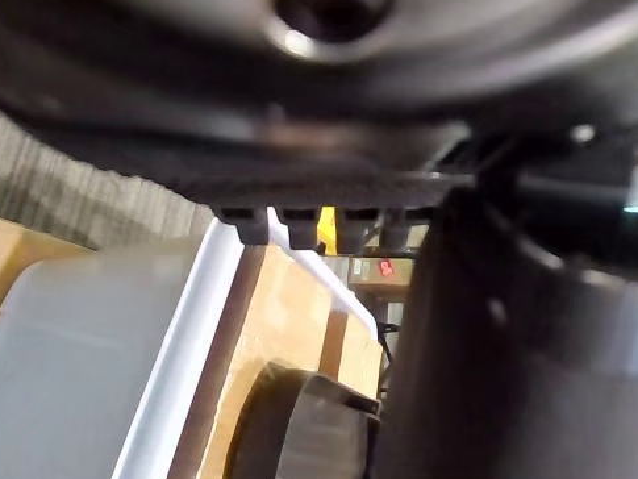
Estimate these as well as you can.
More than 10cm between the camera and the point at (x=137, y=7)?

No

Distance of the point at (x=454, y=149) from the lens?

About 5.2cm

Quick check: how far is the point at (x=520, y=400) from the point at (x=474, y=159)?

About 3.2cm

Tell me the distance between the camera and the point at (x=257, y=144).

About 5.3cm

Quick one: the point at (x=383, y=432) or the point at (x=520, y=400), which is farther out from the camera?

The point at (x=383, y=432)

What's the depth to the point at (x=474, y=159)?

About 5.3cm

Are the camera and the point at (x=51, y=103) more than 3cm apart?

Yes

